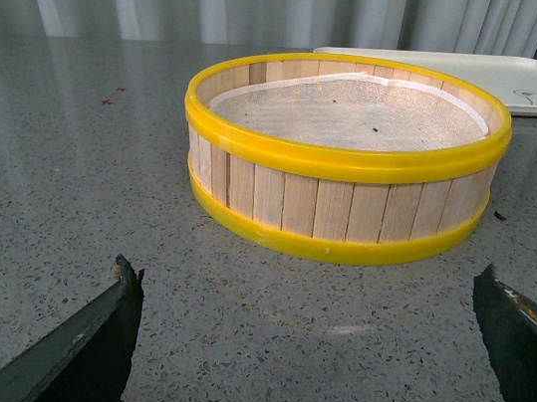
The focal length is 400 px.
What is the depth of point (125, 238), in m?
0.23
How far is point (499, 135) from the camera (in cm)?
22.1
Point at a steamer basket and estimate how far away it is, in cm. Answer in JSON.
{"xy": [319, 203], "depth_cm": 20.6}
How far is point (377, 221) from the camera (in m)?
0.21
